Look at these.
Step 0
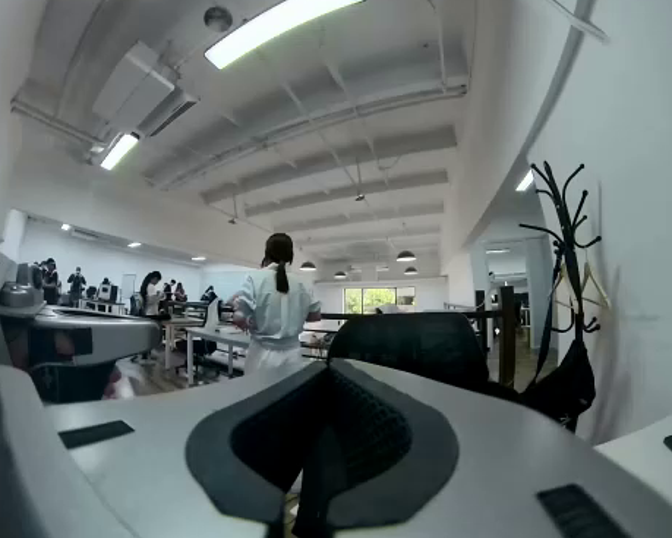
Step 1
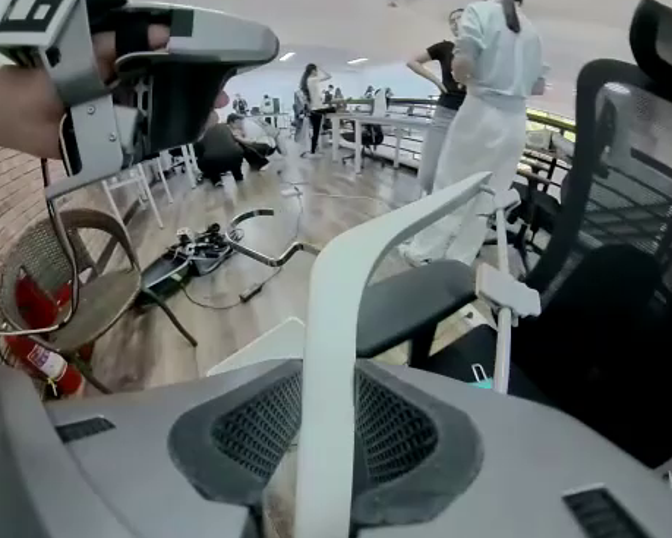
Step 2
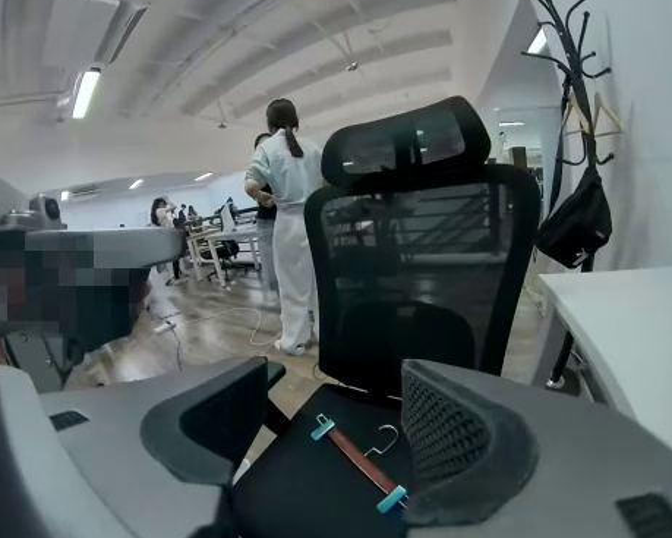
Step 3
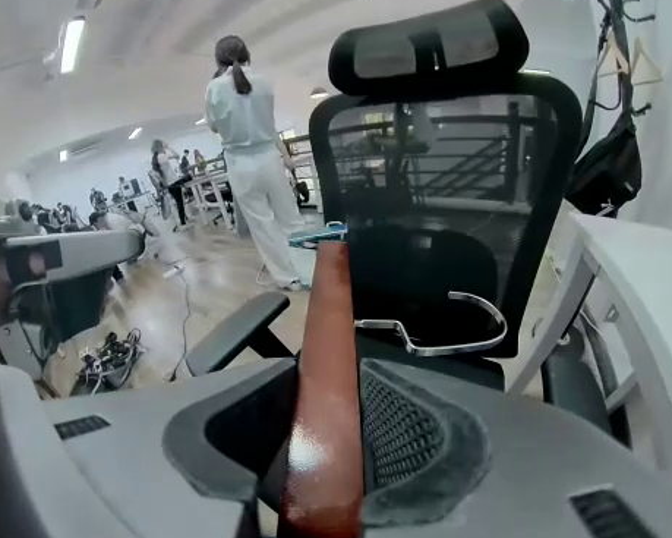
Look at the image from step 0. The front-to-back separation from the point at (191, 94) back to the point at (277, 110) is 0.96 meters.
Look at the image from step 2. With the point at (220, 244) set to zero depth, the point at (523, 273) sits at -2.90 meters.
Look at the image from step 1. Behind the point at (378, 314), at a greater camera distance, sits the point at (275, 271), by 1.03 meters.
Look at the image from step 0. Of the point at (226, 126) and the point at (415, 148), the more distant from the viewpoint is the point at (415, 148).
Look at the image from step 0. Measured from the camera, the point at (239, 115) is 2.38 meters away.
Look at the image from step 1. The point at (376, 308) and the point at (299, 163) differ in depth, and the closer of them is the point at (376, 308).
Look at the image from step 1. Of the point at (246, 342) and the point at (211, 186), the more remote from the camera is the point at (211, 186).
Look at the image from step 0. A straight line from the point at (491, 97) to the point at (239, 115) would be 2.86 meters long.
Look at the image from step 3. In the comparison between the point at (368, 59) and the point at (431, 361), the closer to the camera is the point at (368, 59).
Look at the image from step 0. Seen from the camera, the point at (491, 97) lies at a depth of 1.36 meters.
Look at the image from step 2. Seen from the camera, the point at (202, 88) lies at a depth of 3.14 meters.
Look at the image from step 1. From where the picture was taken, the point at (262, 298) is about 1.13 meters away.
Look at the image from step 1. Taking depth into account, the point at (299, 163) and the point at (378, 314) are 3.51 meters apart.
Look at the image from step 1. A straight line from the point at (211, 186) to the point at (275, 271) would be 2.13 meters long.
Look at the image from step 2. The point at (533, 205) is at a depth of 0.31 meters.
